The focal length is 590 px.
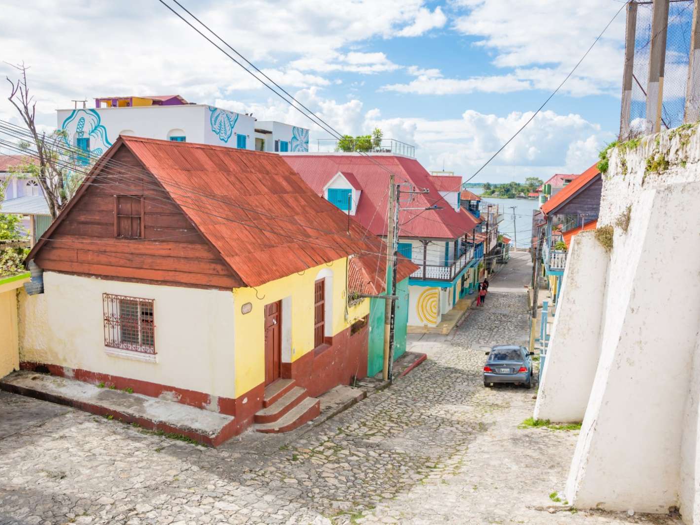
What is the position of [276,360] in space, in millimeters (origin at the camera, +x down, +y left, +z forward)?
(2101, 1576, 12611)

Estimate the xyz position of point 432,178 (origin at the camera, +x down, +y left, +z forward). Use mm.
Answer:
(-4822, -4765, 34025)

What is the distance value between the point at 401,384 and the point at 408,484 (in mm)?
8477

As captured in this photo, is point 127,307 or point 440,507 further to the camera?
point 127,307

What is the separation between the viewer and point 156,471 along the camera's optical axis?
29.1 feet

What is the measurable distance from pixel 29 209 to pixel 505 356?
50.3ft

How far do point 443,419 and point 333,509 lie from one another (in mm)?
5935

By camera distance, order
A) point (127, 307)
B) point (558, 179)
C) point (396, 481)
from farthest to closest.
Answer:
point (558, 179) → point (127, 307) → point (396, 481)

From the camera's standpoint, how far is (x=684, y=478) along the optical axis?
7.09 m

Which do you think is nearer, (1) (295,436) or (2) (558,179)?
(1) (295,436)

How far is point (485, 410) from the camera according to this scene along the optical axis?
14.7 m

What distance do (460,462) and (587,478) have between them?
3199 millimetres

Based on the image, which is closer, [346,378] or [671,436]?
[671,436]

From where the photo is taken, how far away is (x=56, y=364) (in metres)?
12.4

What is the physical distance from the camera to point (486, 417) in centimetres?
1369

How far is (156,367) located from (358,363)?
23.4 feet

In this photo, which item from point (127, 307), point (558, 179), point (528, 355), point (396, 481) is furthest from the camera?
point (558, 179)

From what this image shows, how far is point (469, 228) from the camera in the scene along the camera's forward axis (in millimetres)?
33335

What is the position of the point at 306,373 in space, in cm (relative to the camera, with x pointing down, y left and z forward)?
(254, 99, 1351)

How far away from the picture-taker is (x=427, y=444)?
1172cm

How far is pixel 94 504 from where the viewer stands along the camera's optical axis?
7793 millimetres

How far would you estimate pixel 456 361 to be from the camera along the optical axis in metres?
21.8

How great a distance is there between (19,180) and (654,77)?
4087 centimetres
